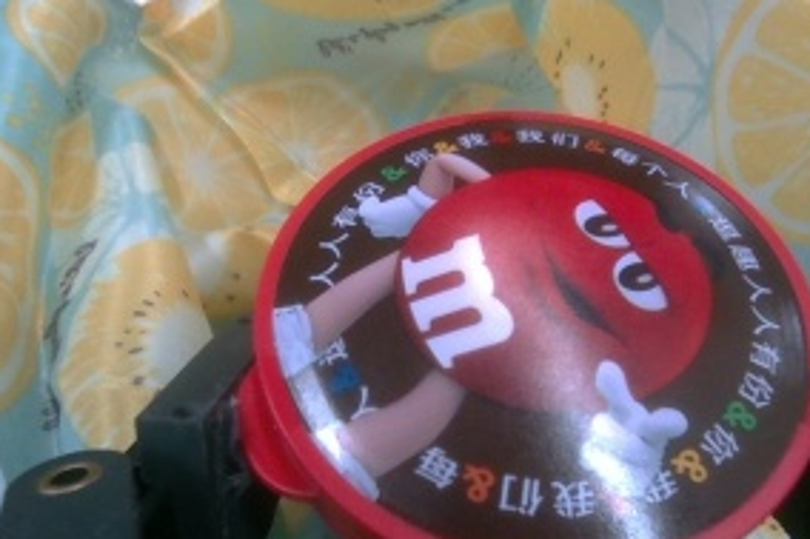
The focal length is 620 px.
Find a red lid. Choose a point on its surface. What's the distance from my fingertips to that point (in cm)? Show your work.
Where the fingertips would meet: pixel (501, 332), depth ≈ 11.2 cm
Red lid: pixel (534, 389), depth ≈ 6.1 cm
Ahead = object depth - fingertip depth = 6.1 - 11.2 = -5.1 cm
Right of the fingertips ≈ -0.1 cm
Down from the fingertips ≈ 0.3 cm
Total distance = √(ahead² + right² + down²) = √((-5.1)² + (-0.1)² + 0.3²) = 5.1 cm
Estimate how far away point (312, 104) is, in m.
0.175
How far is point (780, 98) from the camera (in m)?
0.106
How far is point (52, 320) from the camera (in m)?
0.099
